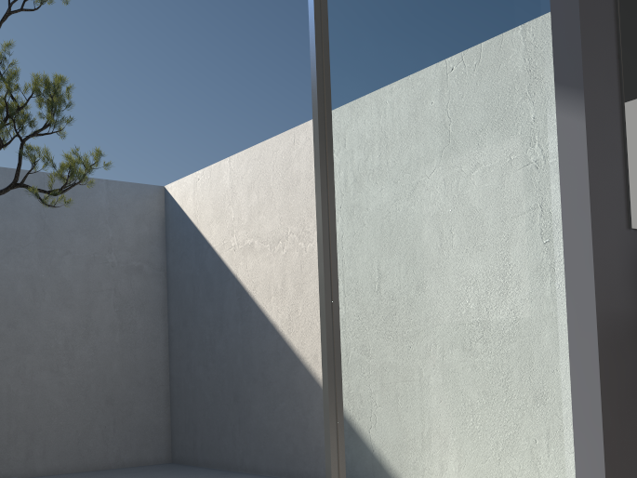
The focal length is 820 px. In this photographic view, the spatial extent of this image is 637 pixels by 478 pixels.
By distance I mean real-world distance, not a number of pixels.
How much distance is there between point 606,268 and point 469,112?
2.02 feet

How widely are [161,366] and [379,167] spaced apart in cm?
630

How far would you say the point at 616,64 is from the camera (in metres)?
2.58

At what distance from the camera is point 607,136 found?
2.51m

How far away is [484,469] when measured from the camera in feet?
7.07

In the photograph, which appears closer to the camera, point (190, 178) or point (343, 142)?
point (343, 142)

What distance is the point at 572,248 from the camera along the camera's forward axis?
2441 mm

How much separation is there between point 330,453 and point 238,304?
5.28 m

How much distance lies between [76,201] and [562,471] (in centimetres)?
625

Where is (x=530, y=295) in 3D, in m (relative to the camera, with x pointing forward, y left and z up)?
(2.37, -0.61, -0.16)

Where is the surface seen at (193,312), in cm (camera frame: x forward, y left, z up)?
(770, 117, -69)

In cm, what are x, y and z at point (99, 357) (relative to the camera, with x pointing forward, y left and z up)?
(762, 205, -111)

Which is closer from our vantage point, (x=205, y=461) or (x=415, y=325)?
(x=415, y=325)

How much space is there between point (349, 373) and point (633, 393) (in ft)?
3.28

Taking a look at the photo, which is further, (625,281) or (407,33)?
(625,281)

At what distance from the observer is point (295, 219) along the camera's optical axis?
6.49m

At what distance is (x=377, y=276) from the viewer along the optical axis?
2.02 m

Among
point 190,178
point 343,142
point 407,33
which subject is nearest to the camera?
point 343,142

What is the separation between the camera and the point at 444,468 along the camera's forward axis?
207 centimetres

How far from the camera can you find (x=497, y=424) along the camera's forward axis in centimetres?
221

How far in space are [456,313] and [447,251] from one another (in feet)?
0.55

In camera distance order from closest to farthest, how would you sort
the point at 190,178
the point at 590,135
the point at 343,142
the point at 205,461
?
1. the point at 343,142
2. the point at 590,135
3. the point at 205,461
4. the point at 190,178

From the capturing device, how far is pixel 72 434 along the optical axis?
24.1ft
